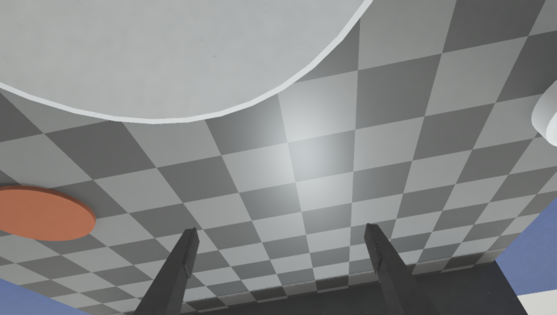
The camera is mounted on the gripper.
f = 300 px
(1) What's the forward offset of the coaster seen at [43, 214] from the fingertips along the tool axis (millimetres)? No need to be exact. Reply in plain English.
Solution: The forward distance from the fingertips along the gripper's axis to the coaster seen at [43, 214] is 107 mm.
(2) For alignment with the coaster seen at [43, 214], would you move the gripper left or right? Reply in plain English.
Solution: In this image, the coaster seen at [43, 214] sits on the gripper's left.
(3) point [513, 41] less than 270 mm from the end effector fingertips
Solution: Yes
(4) Is point [69, 231] less than 100 mm away from the gripper tips or not?
Solution: No
